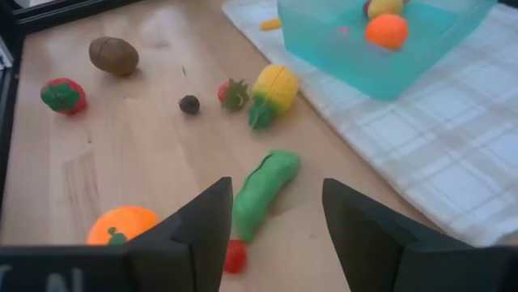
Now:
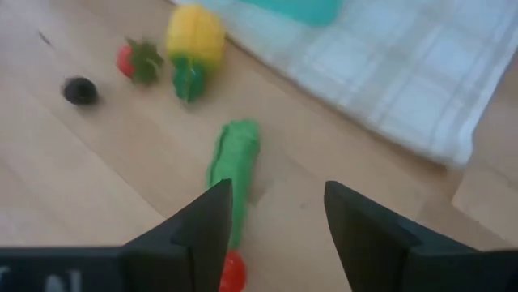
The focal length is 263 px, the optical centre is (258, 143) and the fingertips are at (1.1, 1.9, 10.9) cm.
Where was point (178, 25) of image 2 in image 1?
[264, 75]
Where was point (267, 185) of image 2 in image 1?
[290, 208]
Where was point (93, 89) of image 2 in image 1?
[198, 106]
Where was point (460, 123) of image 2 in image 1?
[504, 216]
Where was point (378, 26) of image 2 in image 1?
[437, 113]
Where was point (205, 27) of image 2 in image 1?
[283, 80]
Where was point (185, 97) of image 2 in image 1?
[252, 125]
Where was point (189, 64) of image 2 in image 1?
[263, 103]
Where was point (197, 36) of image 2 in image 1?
[275, 85]
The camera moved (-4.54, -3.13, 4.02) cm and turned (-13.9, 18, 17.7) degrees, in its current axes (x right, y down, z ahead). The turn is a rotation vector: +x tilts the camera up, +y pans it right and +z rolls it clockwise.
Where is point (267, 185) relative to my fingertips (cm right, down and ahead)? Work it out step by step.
In image 1: (290, 208)
Lens distortion: small
With the camera's turn undone = (290, 208) rotated by (13.9, -18, -17.7) degrees = (216, 144)
Parallax in x = 216 - 267 = -51 px
Pixels from centre = 216 - 258 = -42 px
Depth = (focal length * move right - pixels from centre * move ahead) / parallax = (263 * (-4.54) - (-42) * 4.02) / (-51) = (-1194.02 - (-168.84)) / (-51) = -1025.18 / (-51) = 20.1 cm
Right of the camera = (x - centre x) * depth / focal length = (267 - 258) * 20.1 / 263 = 0.7 cm
Down from the camera = (y - centre y) * depth / focal length = (185 - 143) * 20.1 / 263 = 3.2 cm
From the fingertips = (right, down, depth) - fingertips = (0.7, 3.2, 20.1) - (1.1, 1.9, 10.9) = (-0.4, 1.3, 9.2) cm
If I closed now, would that point be between the fingertips? no
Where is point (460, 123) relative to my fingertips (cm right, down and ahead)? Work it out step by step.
In image 1: (504, 216)
Lens distortion: small
With the camera's turn undone = (504, 216) rotated by (13.9, -18, -17.7) degrees = (380, 92)
Parallax in x = 380 - 460 = -80 px
Pixels from centre = 380 - 258 = 122 px
Depth = (focal length * move right - pixels from centre * move ahead) / parallax = (263 * (-4.54) - 122 * 4.02) / (-80) = (-1194.02 - 490.44) / (-80) = -1684.46 / (-80) = 21.1 cm
Right of the camera ~ 16.5 cm
Down from the camera ~ -1.6 cm
From the fingertips = (right, down, depth) - fingertips = (16.5, -1.6, 21.1) - (1.1, 1.9, 10.9) = (15.4, -3.5, 10.2) cm
If I closed now, would that point be between the fingertips? no
